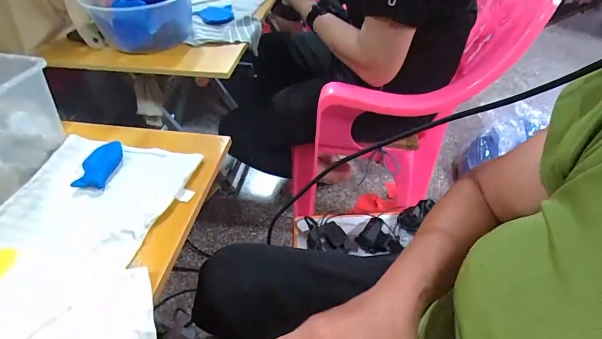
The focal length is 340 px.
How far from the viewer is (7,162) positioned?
1.570 ft

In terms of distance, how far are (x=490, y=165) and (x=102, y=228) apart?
19.06 inches

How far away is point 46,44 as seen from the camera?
0.76 m

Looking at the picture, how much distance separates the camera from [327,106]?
68.8 centimetres

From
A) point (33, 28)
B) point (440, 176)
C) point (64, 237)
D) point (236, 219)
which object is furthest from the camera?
point (440, 176)

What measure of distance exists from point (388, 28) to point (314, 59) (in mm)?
242

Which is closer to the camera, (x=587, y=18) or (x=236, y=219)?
(x=236, y=219)

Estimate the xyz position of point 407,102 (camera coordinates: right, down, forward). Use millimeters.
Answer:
(208, -131, 661)

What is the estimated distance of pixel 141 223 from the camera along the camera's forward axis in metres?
0.44

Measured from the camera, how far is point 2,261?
0.41 m

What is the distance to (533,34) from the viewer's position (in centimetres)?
57.4

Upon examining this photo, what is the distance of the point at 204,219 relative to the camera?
3.422 feet

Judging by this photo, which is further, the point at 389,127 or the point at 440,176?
the point at 440,176

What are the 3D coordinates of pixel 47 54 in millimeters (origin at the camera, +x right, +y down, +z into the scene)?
(-569, -257, 756)

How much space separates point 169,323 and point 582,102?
2.925ft

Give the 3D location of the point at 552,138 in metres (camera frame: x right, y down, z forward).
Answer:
(0.188, -0.023, 0.251)

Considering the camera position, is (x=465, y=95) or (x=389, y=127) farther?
(x=389, y=127)

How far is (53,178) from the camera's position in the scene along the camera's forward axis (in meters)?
0.51

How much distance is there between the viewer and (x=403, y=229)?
77.4cm

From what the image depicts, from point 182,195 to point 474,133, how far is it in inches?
46.36

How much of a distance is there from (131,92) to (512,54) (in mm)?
838

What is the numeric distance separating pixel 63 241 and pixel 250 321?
1.812 feet

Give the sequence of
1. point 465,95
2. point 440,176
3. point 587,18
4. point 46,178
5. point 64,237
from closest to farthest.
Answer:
1. point 64,237
2. point 46,178
3. point 465,95
4. point 440,176
5. point 587,18
